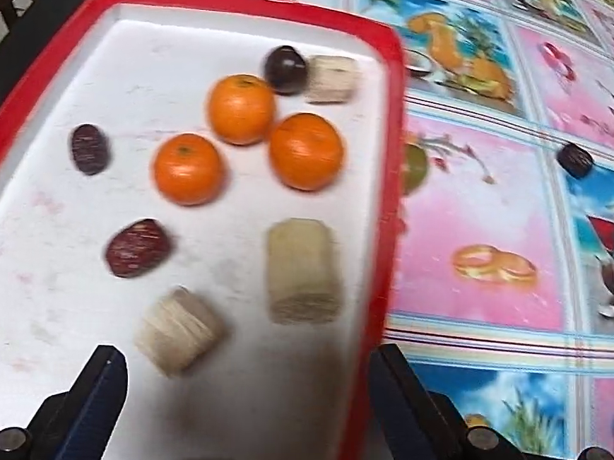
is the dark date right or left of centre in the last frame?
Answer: left
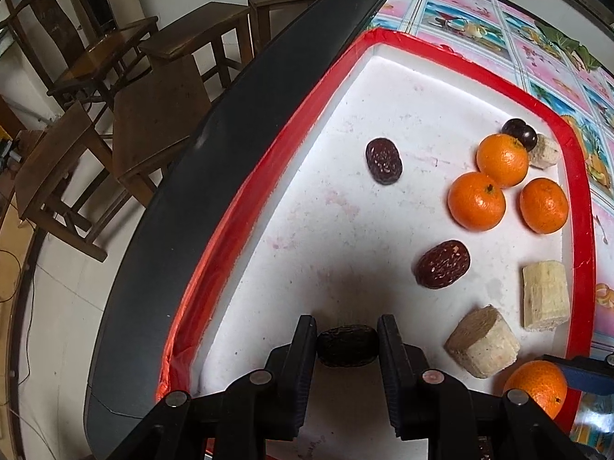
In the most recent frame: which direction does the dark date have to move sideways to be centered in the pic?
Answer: left
